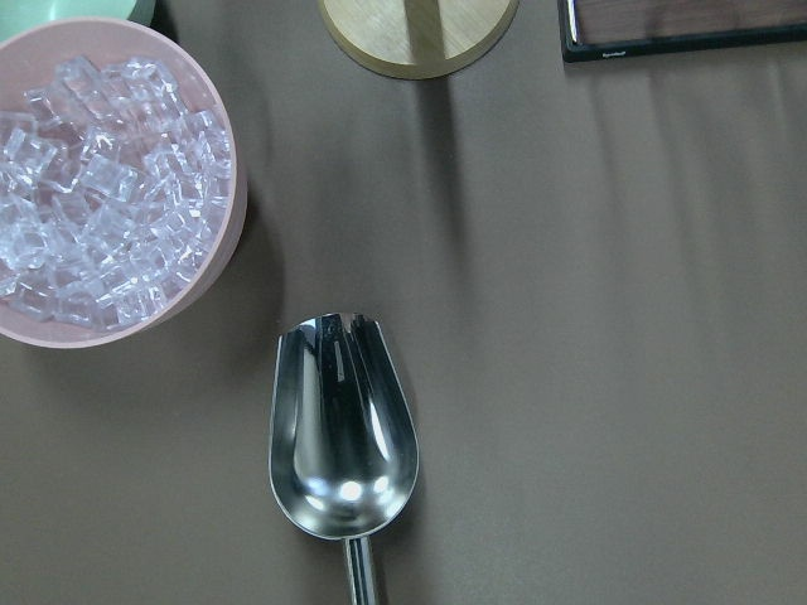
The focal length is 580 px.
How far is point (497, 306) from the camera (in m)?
0.409
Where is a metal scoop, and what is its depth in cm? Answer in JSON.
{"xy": [343, 441], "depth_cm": 38.6}
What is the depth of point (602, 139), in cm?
41.1
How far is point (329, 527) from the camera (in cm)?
36.6
